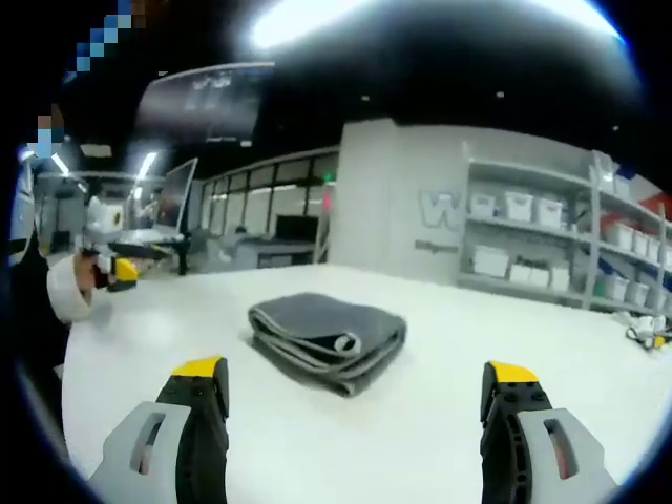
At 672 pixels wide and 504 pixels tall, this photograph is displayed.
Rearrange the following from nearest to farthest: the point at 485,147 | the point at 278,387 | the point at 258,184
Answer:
the point at 278,387
the point at 485,147
the point at 258,184

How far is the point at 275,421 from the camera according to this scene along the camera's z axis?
0.16 m

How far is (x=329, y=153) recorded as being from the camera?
367.6 centimetres

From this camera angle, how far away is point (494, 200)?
1842 millimetres

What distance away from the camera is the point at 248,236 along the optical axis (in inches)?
92.30

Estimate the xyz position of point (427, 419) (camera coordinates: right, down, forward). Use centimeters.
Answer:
(7.8, 16.1, 17.6)

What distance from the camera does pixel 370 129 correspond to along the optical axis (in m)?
2.79

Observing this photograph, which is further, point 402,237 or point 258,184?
point 258,184

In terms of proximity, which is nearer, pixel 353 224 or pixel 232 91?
pixel 232 91

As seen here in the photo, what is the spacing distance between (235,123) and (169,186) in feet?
1.16

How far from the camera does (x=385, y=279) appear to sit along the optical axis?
99.7cm

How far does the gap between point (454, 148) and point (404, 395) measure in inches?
117.78

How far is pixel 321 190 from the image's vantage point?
3775mm

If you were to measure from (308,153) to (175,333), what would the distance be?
4.27 metres

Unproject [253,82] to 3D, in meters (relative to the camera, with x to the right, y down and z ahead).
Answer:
(-0.328, -0.603, 0.507)

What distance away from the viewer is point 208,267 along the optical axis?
7.646 feet

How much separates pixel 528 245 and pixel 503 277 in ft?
2.15

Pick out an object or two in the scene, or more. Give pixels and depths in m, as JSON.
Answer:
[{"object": "white tabletop", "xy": [420, 441], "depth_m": 0.146}, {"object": "dark grey folded cloth towel", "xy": [327, 340], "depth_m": 0.241}]
